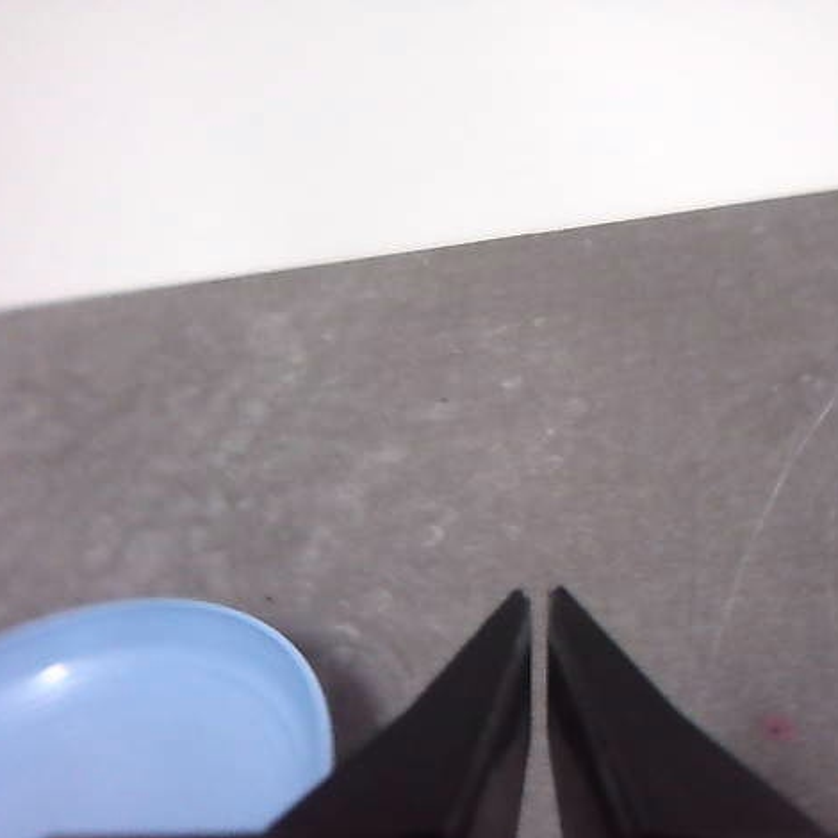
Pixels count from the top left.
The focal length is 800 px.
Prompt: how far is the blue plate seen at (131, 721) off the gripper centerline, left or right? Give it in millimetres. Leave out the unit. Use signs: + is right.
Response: -146

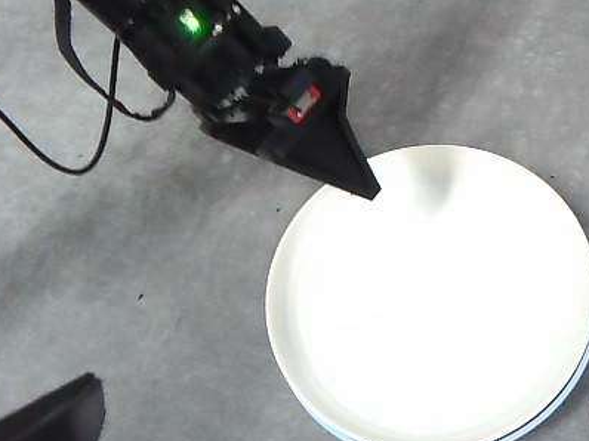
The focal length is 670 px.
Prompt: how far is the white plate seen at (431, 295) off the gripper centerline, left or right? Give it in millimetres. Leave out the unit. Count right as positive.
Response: 55

